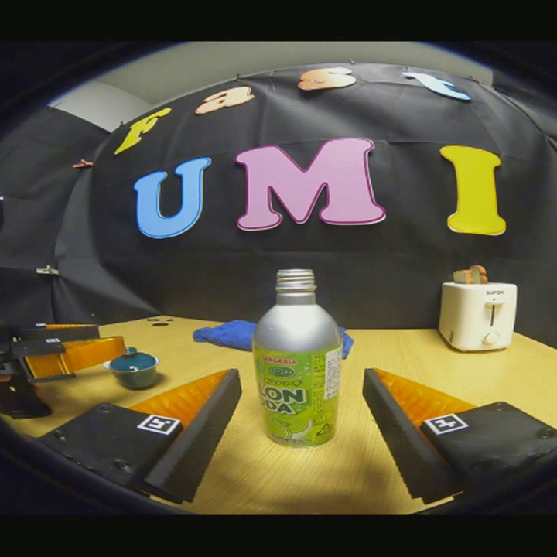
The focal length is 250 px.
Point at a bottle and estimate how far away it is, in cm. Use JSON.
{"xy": [295, 335], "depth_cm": 15.8}
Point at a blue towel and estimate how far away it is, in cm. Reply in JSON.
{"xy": [230, 335], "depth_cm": 47.0}
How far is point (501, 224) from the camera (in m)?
0.421
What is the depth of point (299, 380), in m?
0.157
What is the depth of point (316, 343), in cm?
15.8
